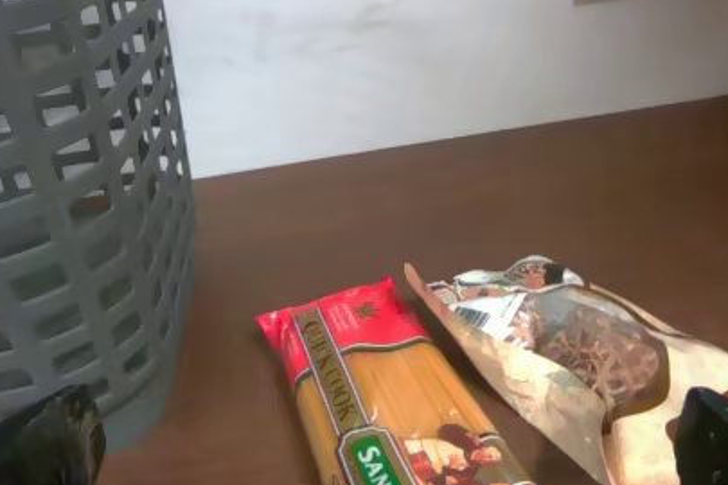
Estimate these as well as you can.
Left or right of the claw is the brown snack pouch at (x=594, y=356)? right
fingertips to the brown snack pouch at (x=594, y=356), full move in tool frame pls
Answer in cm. right 10.1 cm; down 12.0 cm; forward 16.2 cm
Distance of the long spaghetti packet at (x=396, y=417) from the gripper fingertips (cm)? about 19.1 cm
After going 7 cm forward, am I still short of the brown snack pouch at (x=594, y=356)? yep
